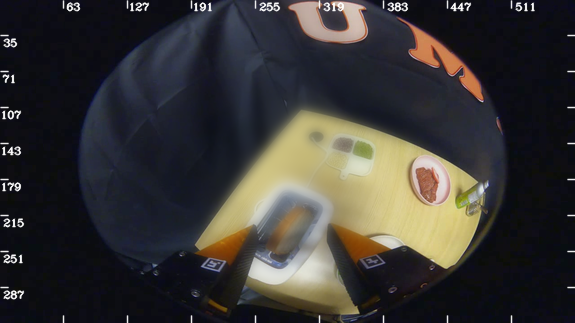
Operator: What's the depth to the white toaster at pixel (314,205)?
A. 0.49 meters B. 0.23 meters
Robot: B
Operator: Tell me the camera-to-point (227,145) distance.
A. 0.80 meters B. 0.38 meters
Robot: A
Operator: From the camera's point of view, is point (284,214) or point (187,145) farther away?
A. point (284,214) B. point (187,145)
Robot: B
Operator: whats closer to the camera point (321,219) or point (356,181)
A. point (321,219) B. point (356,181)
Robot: A
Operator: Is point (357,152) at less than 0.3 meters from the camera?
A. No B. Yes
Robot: A
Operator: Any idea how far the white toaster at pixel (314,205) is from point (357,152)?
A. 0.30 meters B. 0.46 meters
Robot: A
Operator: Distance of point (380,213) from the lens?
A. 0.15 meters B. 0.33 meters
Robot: B
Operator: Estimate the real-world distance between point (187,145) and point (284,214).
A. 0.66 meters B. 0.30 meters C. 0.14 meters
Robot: A
